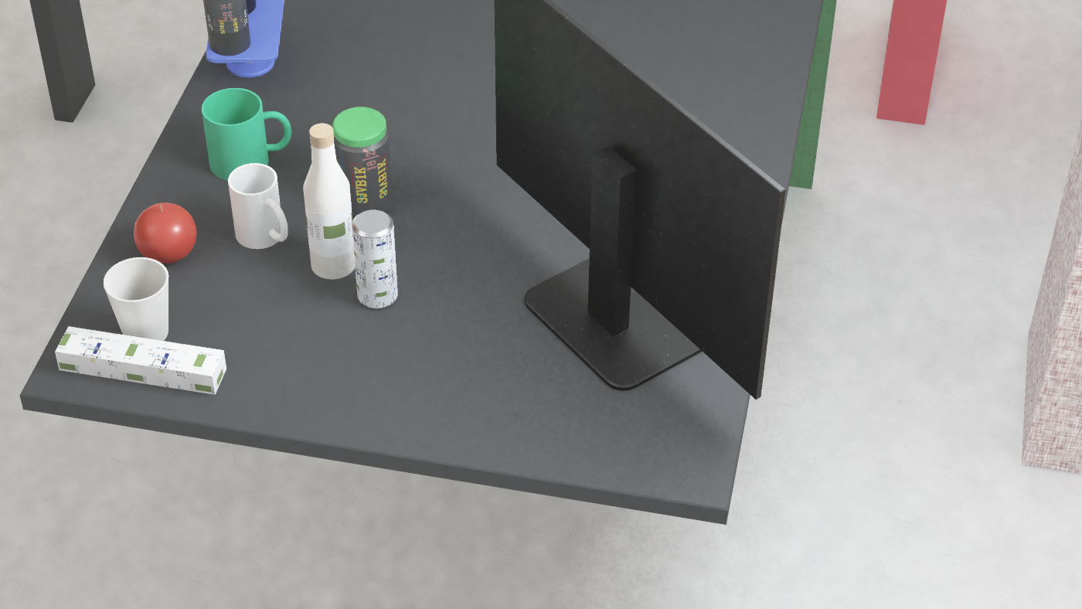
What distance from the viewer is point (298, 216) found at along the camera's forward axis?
277.4 centimetres

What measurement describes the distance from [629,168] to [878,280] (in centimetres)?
148.7

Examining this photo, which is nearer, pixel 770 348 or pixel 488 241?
pixel 488 241

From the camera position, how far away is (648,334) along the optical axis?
2601 mm

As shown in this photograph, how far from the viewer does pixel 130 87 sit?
4212 mm

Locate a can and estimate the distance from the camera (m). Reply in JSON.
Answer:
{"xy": [375, 259], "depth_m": 2.578}

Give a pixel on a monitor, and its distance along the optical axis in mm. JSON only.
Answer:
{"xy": [634, 207], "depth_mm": 2461}

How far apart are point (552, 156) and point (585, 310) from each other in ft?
0.681

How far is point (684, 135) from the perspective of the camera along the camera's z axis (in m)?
2.301

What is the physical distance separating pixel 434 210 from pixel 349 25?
0.449 meters

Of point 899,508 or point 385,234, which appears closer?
point 385,234

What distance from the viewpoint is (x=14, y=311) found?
3734 millimetres

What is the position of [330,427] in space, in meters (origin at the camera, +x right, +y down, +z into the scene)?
(-0.261, 0.153, 2.495)

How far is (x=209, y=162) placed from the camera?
111.66 inches

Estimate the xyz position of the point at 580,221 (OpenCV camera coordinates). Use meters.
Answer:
(0.050, -0.107, 2.598)

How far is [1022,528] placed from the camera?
11.082 ft

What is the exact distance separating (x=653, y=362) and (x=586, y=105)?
13.63 inches

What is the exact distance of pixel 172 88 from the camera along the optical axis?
4.211 m
